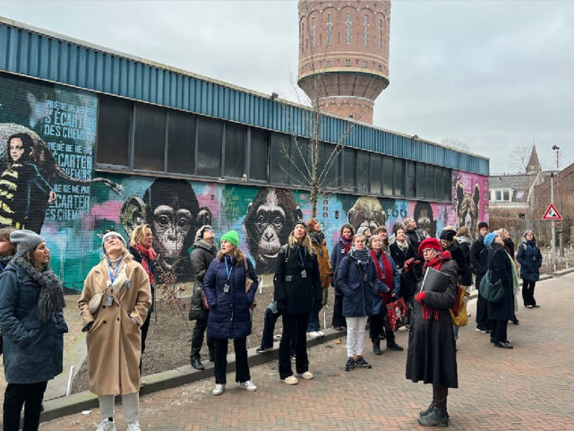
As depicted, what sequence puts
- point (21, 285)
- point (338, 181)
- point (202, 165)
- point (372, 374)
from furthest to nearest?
point (338, 181), point (202, 165), point (372, 374), point (21, 285)

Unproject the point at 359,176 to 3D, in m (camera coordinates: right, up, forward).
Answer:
(3.03, 1.61, 19.92)

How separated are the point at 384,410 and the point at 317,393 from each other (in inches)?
34.0

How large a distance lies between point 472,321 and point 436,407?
5.85 metres

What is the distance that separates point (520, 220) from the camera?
43.6 m

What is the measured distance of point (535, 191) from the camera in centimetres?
5091

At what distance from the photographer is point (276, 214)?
634 inches

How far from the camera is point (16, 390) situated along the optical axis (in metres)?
3.75

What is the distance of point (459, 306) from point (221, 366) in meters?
2.72

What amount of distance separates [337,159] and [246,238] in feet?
18.9

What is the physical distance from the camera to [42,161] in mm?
10369

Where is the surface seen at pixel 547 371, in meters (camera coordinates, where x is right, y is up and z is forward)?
(3.58, -2.14, 6.55)

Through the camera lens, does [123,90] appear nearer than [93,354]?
No

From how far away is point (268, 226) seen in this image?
1578 centimetres

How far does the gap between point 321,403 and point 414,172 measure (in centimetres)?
1945

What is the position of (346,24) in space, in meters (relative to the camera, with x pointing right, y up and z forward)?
(5.02, 15.95, 39.88)

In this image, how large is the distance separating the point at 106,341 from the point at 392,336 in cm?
479

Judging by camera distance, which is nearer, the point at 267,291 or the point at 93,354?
the point at 93,354

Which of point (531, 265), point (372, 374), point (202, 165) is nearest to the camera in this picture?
point (372, 374)

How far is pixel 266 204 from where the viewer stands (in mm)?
15746

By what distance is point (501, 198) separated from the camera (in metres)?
64.9

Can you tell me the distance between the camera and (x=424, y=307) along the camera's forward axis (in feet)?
15.6
